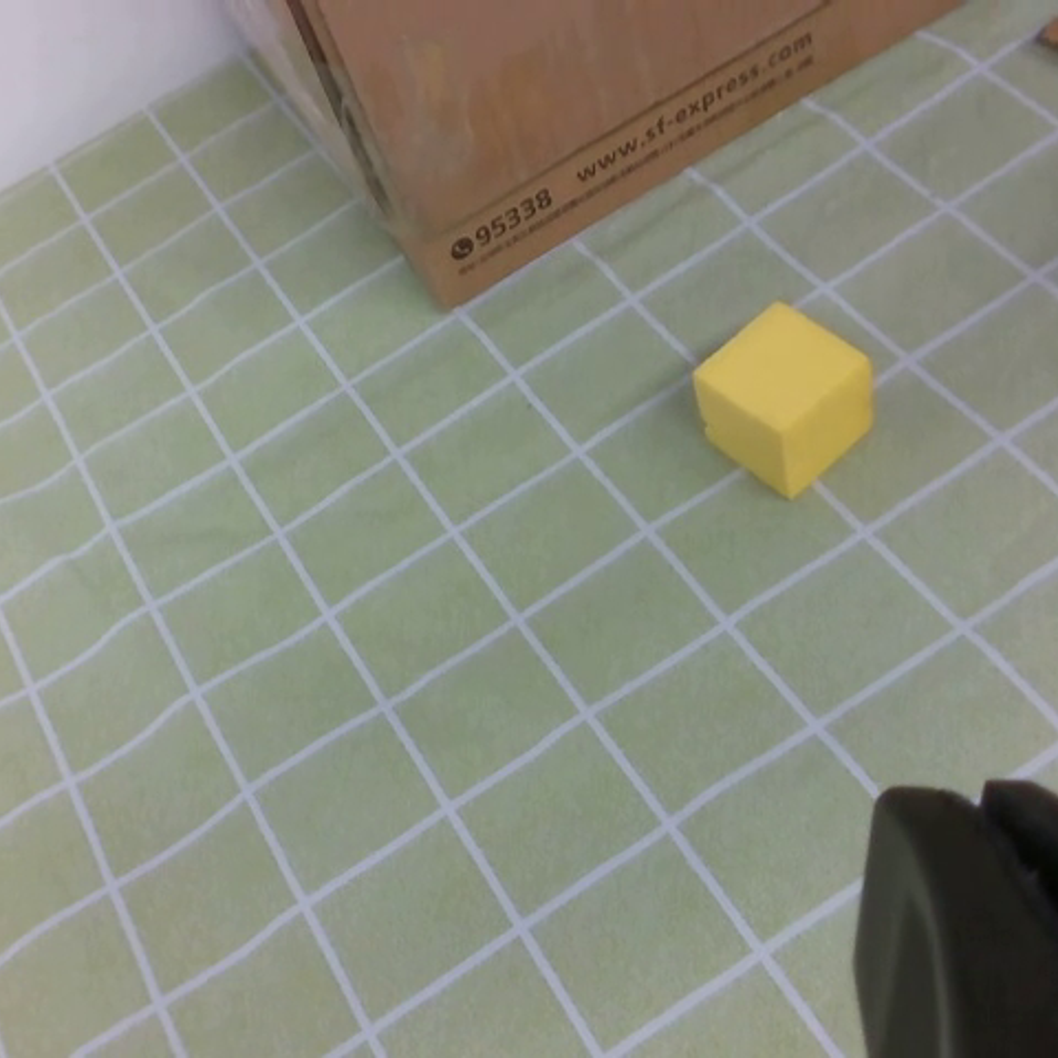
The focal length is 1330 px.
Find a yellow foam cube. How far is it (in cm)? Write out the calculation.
Pixel: (783, 393)
Edges: (727, 455), (842, 339)
Size in the image = √((842 - 727)² + (455 - 339)²) = 163 px
Real size ≈ 4.8 cm
Depth = focal length × real size / size in the image = 1330 × 4.8 / 163 = 39.2 cm
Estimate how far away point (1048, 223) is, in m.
0.431
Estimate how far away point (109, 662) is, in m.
0.441
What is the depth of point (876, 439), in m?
0.407
